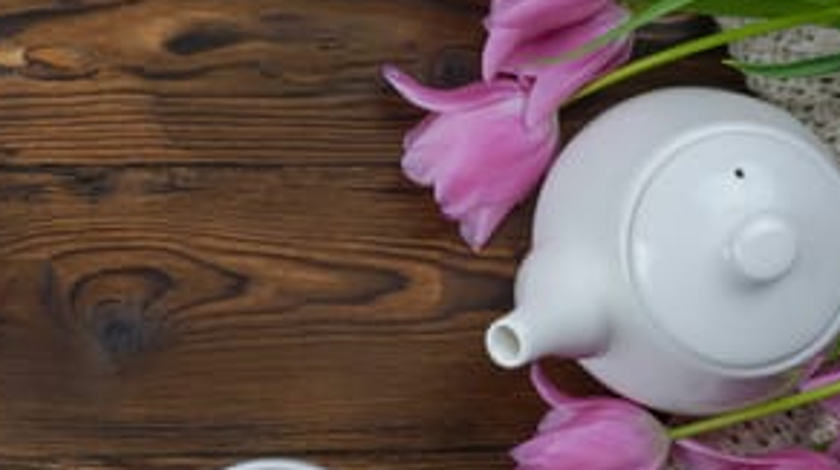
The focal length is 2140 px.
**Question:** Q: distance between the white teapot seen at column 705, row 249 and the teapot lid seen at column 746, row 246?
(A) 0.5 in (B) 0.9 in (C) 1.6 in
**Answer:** (B)

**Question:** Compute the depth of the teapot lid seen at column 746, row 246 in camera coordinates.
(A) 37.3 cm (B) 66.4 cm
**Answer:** (B)

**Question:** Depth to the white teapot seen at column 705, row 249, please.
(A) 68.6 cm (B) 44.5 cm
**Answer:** (A)

